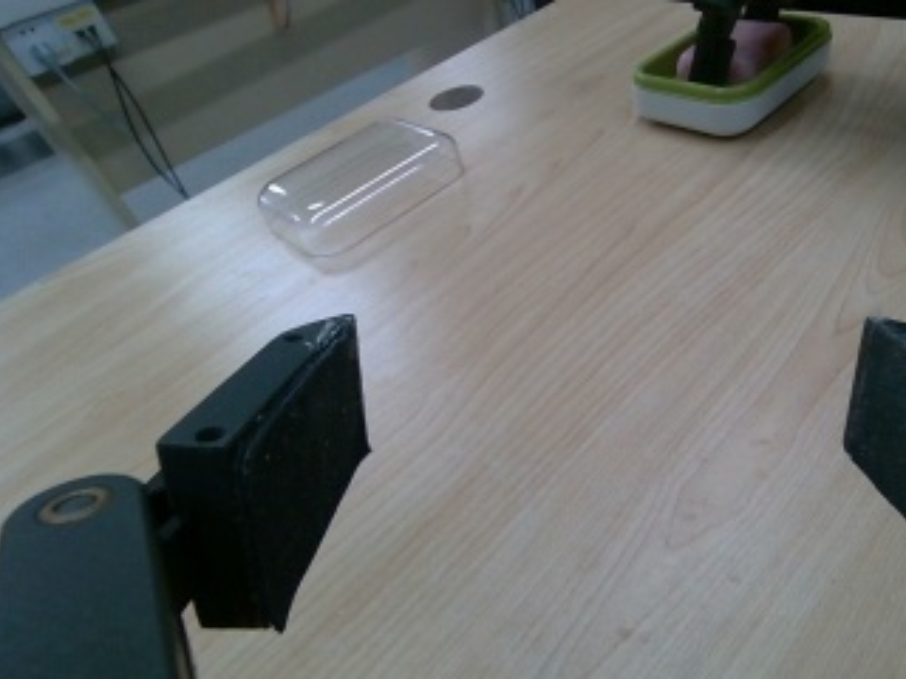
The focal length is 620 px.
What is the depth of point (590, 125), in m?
0.469
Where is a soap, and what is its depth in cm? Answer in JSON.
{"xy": [746, 43], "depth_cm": 40.2}
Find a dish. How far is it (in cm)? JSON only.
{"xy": [734, 89], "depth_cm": 38.0}
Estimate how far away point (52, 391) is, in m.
0.357
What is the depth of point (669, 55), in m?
0.440
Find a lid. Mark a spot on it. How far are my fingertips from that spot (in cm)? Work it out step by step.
Where the fingertips would meet: at (599, 374), depth ≈ 11.2 cm
Lid: at (360, 182), depth ≈ 43.3 cm
Forward = object depth - fingertip depth = 43.3 - 11.2 = 32.1 cm
Right of the fingertips ≈ -13.8 cm
Down from the fingertips ≈ -11.7 cm
Distance = √(forward² + right² + down²) = √(32.1² + (-13.8)² + (-11.7)²) = 36.8 cm
